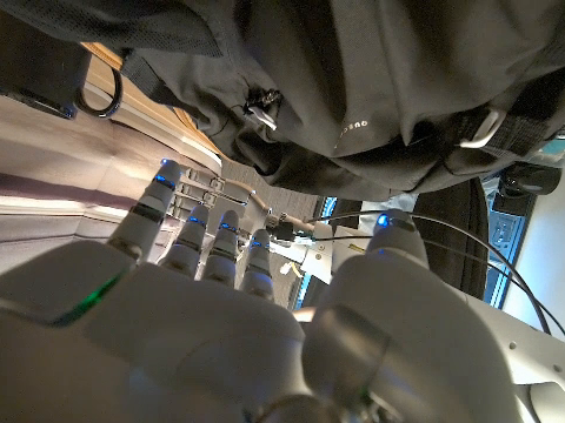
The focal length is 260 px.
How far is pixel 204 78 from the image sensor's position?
236mm

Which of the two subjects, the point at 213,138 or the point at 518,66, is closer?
the point at 518,66

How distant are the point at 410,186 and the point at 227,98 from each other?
20.2 centimetres

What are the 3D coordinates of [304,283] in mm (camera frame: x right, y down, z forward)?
(177, 580, 2266)

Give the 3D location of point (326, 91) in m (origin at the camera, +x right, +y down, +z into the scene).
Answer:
(0.031, -0.080, 0.195)

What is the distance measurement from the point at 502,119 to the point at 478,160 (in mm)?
41

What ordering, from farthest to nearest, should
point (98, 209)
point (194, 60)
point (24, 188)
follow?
point (98, 209)
point (24, 188)
point (194, 60)

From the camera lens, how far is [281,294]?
2.32m

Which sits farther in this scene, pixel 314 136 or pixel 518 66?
pixel 314 136

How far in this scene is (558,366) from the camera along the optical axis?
1.030 ft

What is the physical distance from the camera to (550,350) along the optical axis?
322mm

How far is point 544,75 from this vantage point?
16.5cm

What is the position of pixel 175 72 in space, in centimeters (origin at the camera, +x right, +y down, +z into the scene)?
(-9.0, -10.8, 21.3)

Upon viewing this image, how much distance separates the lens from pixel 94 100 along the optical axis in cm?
54.9

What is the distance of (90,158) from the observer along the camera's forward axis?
0.53 metres

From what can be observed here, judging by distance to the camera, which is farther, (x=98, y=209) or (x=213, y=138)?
(x=98, y=209)

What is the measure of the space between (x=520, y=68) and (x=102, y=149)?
667mm

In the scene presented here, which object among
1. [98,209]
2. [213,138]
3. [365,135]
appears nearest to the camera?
[365,135]

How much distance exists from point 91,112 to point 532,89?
40.4 centimetres

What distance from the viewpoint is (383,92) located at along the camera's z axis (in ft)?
0.69

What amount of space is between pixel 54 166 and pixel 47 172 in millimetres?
16

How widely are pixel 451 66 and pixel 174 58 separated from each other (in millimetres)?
186

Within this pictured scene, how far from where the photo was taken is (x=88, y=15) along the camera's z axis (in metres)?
0.14
